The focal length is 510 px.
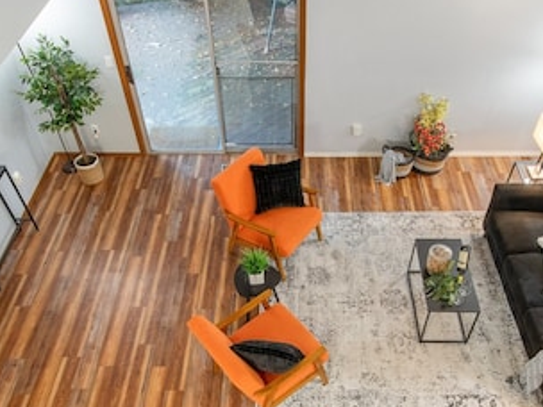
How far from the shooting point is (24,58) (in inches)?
188

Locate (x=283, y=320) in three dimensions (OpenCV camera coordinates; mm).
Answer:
(86, 880, 3749)

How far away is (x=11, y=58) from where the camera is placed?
5.15 metres

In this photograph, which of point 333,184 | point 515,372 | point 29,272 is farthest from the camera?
point 333,184

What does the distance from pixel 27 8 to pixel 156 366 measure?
264cm

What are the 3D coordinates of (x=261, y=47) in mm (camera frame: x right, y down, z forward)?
(-98, -1530, 5243)

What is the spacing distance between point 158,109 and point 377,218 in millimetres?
2717

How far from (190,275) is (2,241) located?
6.01 feet

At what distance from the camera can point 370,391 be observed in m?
3.73

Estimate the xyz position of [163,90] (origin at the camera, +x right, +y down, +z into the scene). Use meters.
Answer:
(-1.17, -1.21, 5.69)

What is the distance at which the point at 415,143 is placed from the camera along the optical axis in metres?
5.43

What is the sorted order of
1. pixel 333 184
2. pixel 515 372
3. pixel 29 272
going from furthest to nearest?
pixel 333 184
pixel 29 272
pixel 515 372

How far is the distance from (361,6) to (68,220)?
3520 millimetres

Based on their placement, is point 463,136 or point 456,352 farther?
point 463,136

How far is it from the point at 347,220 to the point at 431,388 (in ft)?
6.20

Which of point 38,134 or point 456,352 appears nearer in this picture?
point 456,352

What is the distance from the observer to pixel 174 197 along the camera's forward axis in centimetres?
544

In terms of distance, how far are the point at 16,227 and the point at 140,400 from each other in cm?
237

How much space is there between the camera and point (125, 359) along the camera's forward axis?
4005 millimetres

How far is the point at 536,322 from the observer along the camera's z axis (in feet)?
12.2

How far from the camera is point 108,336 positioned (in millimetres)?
4178

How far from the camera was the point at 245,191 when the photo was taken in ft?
14.9
